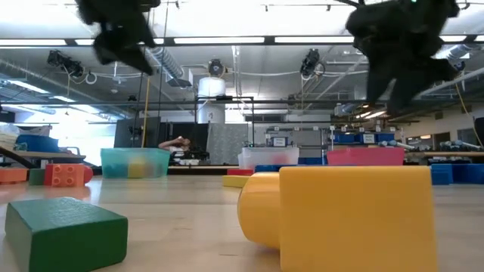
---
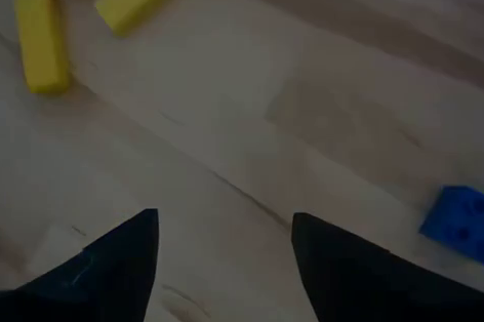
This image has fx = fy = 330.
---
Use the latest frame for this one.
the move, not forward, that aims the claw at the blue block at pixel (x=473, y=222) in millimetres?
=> 131 to the right; 32 down
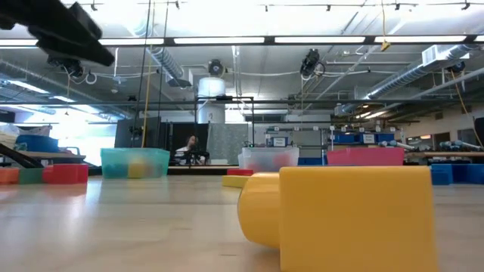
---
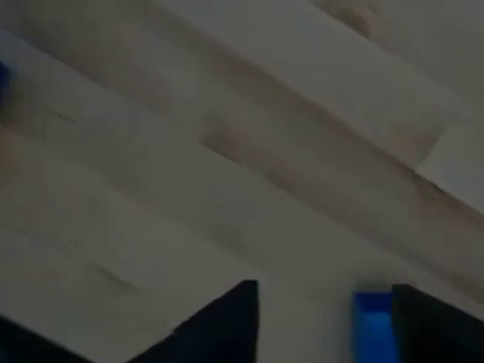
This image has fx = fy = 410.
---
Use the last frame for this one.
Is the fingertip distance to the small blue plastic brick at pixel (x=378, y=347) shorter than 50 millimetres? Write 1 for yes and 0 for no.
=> 0
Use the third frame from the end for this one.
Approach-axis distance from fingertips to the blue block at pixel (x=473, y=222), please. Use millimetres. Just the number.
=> 53
